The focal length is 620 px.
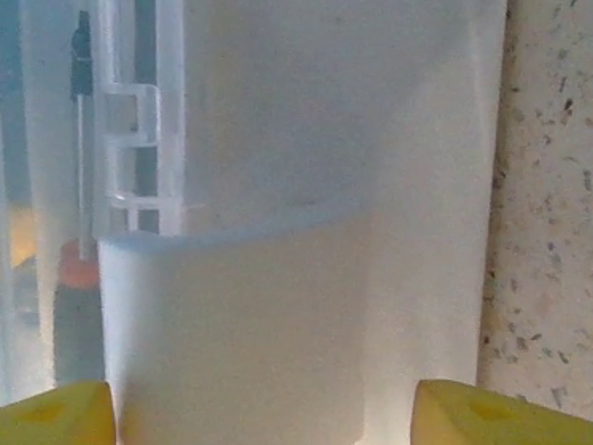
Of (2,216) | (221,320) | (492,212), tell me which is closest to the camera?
(221,320)

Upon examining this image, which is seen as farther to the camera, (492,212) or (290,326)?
(492,212)

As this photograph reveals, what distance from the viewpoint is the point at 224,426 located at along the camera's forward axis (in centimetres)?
9.5

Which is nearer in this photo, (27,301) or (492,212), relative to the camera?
(27,301)

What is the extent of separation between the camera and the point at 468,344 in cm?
14.2

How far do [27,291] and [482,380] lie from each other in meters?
0.102

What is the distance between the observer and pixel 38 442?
0.232 ft

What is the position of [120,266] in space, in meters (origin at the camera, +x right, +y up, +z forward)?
(-0.025, -0.006, 0.088)

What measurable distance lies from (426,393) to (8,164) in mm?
81

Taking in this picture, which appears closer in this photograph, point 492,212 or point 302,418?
point 302,418

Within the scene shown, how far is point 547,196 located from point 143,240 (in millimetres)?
79

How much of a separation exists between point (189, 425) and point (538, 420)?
47 mm

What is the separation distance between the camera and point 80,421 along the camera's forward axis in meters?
0.077

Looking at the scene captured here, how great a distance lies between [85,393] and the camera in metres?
0.084

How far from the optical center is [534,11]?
0.122m

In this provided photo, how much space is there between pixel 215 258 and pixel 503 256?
0.244 feet

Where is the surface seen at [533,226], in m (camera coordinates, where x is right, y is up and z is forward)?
(0.047, -0.001, 0.128)

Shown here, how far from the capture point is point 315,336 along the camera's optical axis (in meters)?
0.104

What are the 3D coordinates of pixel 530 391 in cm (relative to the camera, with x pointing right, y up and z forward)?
(4.8, -3.5, 13.3)

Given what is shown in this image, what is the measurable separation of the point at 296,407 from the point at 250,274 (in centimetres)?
2.6

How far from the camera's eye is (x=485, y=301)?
0.145 meters

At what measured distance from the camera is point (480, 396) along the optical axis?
0.282ft

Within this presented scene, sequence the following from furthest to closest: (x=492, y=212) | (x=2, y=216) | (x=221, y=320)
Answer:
(x=492, y=212) → (x=2, y=216) → (x=221, y=320)
